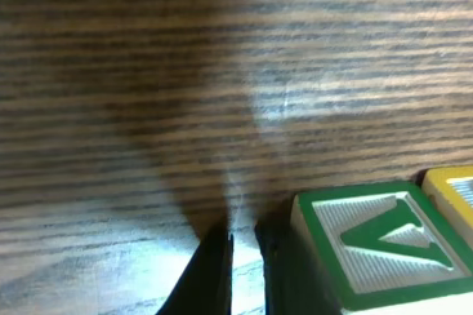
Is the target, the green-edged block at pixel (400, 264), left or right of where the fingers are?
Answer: I'm going with right.
